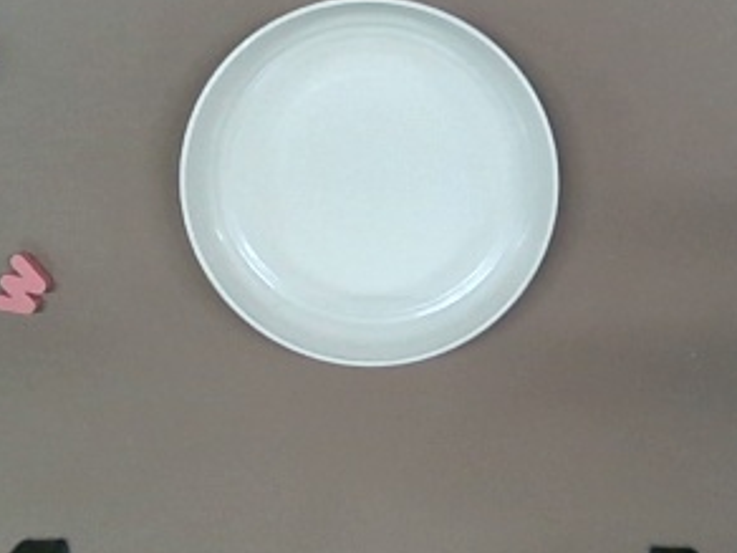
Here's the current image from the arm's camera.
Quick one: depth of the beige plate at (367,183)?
0.532m
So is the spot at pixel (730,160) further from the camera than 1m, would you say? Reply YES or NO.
NO
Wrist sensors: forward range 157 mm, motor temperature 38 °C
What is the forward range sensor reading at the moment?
The forward range sensor reads 157 mm.
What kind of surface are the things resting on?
They are on a plain, flat, brownish-grey surface.
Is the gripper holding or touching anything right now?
No, nothing
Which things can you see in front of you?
I can see a round whitish plate, a pink letter that looks like a W, and the dark tips of the gripper at the bottom edge.
